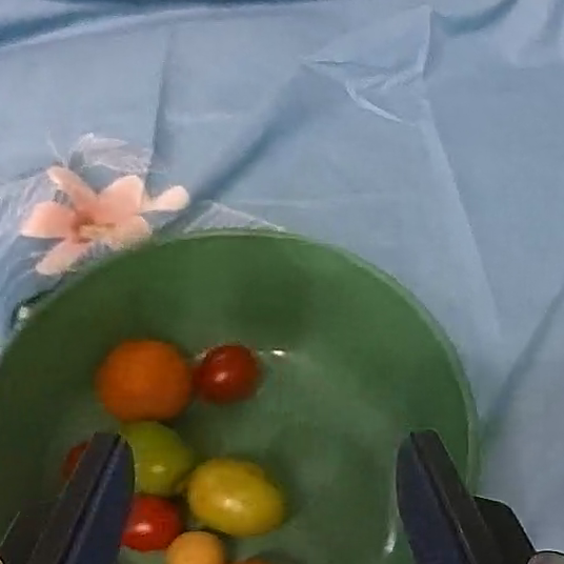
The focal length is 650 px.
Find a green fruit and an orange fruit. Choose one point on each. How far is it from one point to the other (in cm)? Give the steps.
Green fruit: pixel (165, 460), depth ≈ 28.3 cm
Orange fruit: pixel (142, 380), depth ≈ 30.1 cm
Gap in the image plane ≈ 3.6 cm
Depth gap = 30.1 − 28.3 = 1.8 cm
Distance = √(gap in the image plane² + depth gap²) = √(3.6² + 1.8²) = 4.0 cm
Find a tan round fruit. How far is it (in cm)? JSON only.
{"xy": [195, 560], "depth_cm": 25.9}
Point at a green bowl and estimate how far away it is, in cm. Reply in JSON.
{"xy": [358, 370], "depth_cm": 31.1}
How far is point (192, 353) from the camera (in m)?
0.332
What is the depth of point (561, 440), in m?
0.311
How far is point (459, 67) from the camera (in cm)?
50.8
